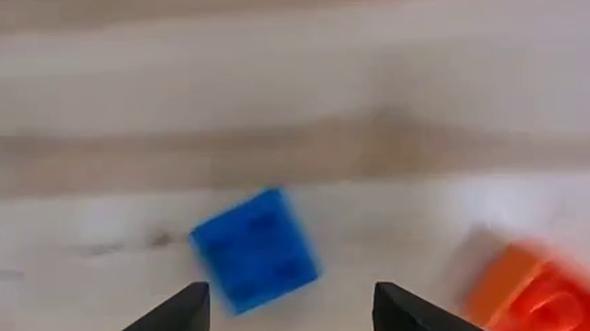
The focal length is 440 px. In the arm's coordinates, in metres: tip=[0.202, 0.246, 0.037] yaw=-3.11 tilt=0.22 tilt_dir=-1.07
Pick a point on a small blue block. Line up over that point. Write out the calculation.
Small blue block: pixel (248, 242)
Spot straight below the gripper: (297, 272)
Error right in the picture ≈ -0.016 m
Error up in the picture ≈ 0.011 m
Picture right, in the arm's axes = (cos(yaw), sin(yaw)) = (cos(-3.11), sin(-3.11)) = (-1.000, -0.032)
Picture up, in the arm's axes = (-sin(yaw), cos(yaw)) = (0.032, -1.000)
Move = error right × picture right + error up × picture up = -0.016 × (-1.000, -0.032) + 0.011 × (0.032, -1.000) = (0.016, -0.010) m
New position = tip + move = (0.202, 0.246) + (0.016, -0.010) = (0.218, 0.236) m
Distance to move = √(0.016² + (-0.010)²) = 0.019 m
Lined up before moving (within 0.02 m)? 0.019 < 0.02, so yes
